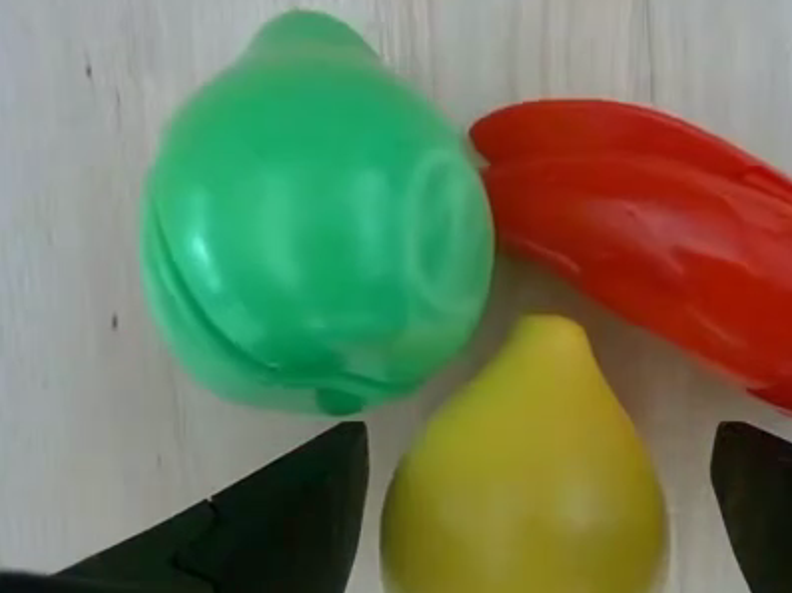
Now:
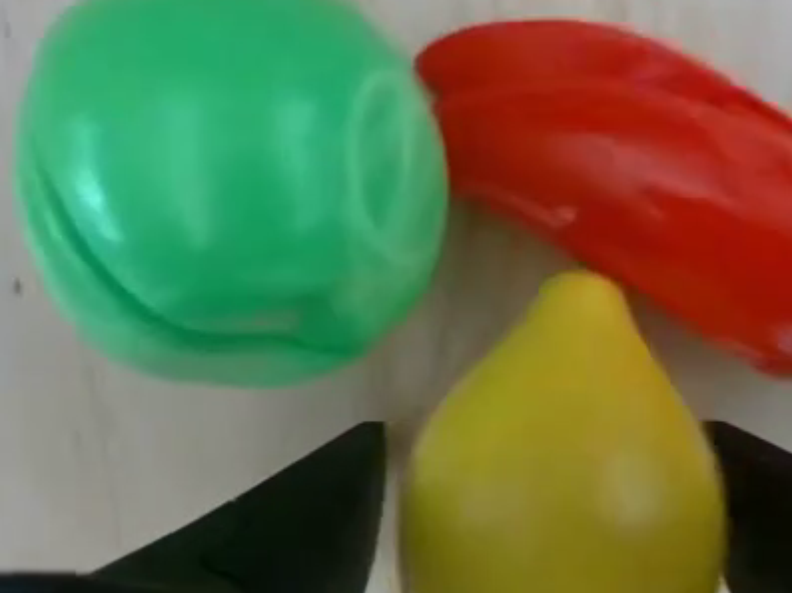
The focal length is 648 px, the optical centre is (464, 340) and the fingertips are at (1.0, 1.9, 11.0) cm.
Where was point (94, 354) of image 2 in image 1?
[187, 382]
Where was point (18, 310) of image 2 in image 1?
[117, 342]
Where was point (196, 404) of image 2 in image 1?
[267, 426]
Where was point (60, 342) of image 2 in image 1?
[152, 369]
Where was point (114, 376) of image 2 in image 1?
[199, 400]
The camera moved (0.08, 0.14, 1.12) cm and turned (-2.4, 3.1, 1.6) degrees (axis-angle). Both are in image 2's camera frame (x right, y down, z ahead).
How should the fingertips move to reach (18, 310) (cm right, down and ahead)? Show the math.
In image 1: (117, 342)
Lens distortion: small
Without the rotation = (117, 342) rotated by (2.4, -3.1, -1.6) degrees = (70, 325)
Parallax in x = 70 - 18 = 52 px
Pixels from centre = 70 - 464 = -394 px
Depth = (focal length * move right - pixels from centre * move ahead) / parallax = (648 * 0.08 - (-394) * 1.12) / 52 = (51.84 - (-441.28)) / 52 = 493.12 / 52 = 9.5 cm
Right of the camera = (x - centre x) * depth / focal length = (18 - 464) * 9.5 / 648 = -6.5 cm
Down from the camera = (y - centre y) * depth / focal length = (310 - 340) * 9.5 / 648 = -0.4 cm
From the fingertips = (right, down, depth) - fingertips = (-6.5, -0.4, 9.5) - (1.0, 1.9, 11.0) = (-7.5, -2.3, -1.5) cm
Between the fingers? no
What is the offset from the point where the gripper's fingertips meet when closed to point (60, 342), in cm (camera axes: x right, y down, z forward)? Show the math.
In image 1: (152, 369)
Lens distortion: small
Without the rotation = (152, 369) rotated by (2.4, -3.1, -1.6) degrees = (109, 352)
Parallax in x = 109 - 60 = 49 px
Pixels from centre = 109 - 464 = -355 px
Depth = (focal length * move right - pixels from centre * move ahead) / parallax = (648 * 0.08 - (-355) * 1.12) / 49 = (51.84 - (-397.6)) / 49 = 449.44 / 49 = 9.2 cm
Right of the camera = (x - centre x) * depth / focal length = (60 - 464) * 9.2 / 648 = -5.7 cm
Down from the camera = (y - centre y) * depth / focal length = (342 - 340) * 9.2 / 648 = 0.0 cm
From the fingertips = (right, down, depth) - fingertips = (-5.7, 0.0, 9.2) - (1.0, 1.9, 11.0) = (-6.7, -1.9, -1.8) cm
Between the fingers? no
